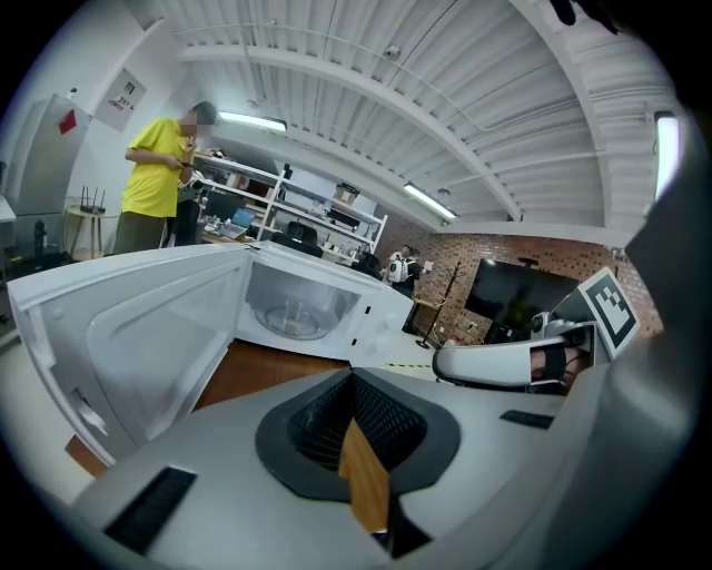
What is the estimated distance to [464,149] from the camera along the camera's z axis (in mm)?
1517

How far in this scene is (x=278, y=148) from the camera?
8.607ft

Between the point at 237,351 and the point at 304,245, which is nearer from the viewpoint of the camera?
the point at 237,351

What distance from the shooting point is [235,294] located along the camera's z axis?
1.010 feet

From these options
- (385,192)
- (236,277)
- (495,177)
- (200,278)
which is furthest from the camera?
(385,192)

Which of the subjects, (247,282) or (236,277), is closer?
(236,277)

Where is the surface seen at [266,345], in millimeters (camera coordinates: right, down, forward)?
(-228, 164, 394)

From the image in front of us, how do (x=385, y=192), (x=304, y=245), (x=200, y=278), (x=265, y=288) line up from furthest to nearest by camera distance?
1. (x=385, y=192)
2. (x=304, y=245)
3. (x=265, y=288)
4. (x=200, y=278)

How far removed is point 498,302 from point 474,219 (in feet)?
7.647

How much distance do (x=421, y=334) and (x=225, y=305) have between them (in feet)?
12.065

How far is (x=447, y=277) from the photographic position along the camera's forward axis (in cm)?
337.5

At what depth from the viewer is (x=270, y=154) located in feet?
8.944

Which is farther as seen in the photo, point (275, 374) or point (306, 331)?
point (306, 331)

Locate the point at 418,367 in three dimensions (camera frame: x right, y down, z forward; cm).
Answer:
(89.0, 117.5, 208.9)

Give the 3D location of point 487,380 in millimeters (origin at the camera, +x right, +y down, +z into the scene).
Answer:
(111, 81, 106)

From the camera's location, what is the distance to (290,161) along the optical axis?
2925mm

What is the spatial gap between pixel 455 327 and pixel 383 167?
10.579 ft

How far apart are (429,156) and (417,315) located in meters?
3.082

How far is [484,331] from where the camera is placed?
2.007m

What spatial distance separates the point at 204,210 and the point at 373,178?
313.6cm

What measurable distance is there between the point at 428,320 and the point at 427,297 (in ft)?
2.008

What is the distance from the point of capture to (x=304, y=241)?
1506 mm

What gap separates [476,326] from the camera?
7.017ft
